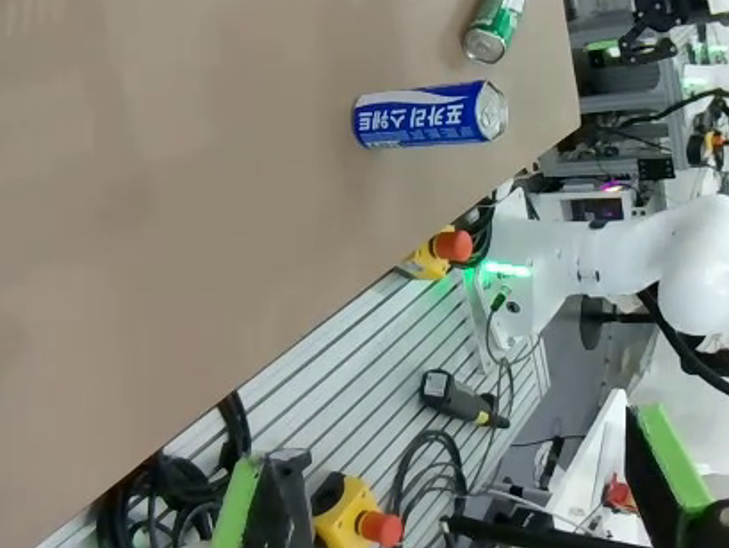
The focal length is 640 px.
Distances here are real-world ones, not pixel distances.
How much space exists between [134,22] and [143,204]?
0.123 metres

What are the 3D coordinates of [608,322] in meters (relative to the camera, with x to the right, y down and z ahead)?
(1.439, 0.289, 3.610)

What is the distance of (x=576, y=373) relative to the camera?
3.388 meters

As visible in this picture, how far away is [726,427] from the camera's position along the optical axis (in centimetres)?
312.5

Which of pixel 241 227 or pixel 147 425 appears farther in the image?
pixel 241 227

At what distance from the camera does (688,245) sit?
763 mm

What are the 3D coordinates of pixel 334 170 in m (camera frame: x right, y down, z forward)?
(-0.028, -0.091, 0.561)

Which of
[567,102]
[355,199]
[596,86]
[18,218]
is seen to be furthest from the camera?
[596,86]

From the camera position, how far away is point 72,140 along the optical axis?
0.370 metres

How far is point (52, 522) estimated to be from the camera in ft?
1.199

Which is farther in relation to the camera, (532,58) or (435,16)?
(532,58)

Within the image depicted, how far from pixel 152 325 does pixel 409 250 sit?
30.4cm

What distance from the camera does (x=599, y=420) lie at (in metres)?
1.211

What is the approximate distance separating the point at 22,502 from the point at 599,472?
112.3 cm

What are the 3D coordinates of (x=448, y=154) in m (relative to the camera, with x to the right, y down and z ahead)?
(0.091, -0.133, 0.700)

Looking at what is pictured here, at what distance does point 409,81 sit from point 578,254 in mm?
415

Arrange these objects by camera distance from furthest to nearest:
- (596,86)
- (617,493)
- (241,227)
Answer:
1. (596,86)
2. (617,493)
3. (241,227)

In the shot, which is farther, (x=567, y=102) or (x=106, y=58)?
(x=567, y=102)

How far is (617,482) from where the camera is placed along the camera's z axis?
1231 millimetres

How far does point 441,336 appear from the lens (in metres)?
0.934

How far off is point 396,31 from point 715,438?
10.948 ft

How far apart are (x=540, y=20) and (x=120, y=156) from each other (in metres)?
0.701

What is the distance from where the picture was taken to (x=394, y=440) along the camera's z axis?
2.819ft
